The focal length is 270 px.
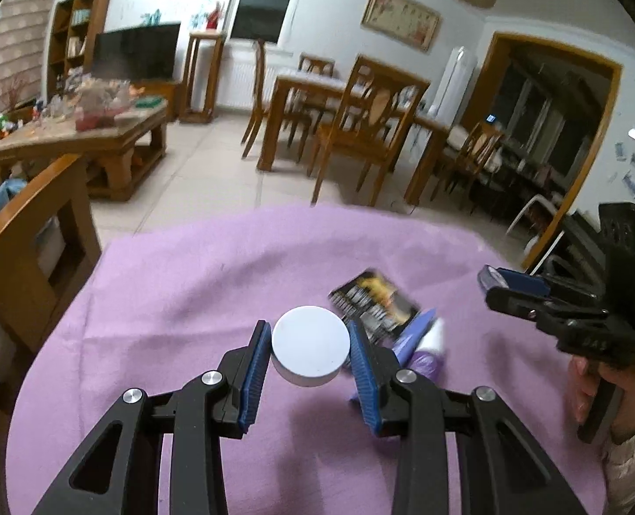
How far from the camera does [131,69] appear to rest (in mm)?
2079

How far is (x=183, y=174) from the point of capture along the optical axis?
68.84 inches

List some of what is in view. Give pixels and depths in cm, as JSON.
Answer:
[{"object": "purple spray bottle", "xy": [425, 354], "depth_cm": 15.9}, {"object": "black battery pack", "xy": [375, 302], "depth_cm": 20.8}, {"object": "blue tube", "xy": [416, 330], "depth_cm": 17.6}, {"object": "purple tablecloth", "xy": [176, 302], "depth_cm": 15.6}, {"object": "white round tub", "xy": [310, 341], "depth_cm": 11.4}]

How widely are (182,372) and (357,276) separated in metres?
0.15

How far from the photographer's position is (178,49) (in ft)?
7.12

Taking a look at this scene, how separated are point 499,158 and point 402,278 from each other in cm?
320.0

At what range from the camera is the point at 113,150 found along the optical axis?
1.12 m

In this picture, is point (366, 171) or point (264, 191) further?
point (366, 171)

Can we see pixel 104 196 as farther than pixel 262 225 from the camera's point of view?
Yes

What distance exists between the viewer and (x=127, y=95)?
1286 millimetres

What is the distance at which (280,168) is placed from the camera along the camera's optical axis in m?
2.18

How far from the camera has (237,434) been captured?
6.2cm

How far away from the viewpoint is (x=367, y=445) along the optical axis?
122mm

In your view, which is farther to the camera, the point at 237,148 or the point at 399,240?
the point at 237,148

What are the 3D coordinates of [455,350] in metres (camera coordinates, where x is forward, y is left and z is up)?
(0.191, -0.114, -0.076)

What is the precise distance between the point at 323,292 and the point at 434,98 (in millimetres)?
4121

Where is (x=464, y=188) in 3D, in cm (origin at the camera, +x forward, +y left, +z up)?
(291.0, -181.7, 85.9)

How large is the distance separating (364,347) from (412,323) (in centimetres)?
10.6
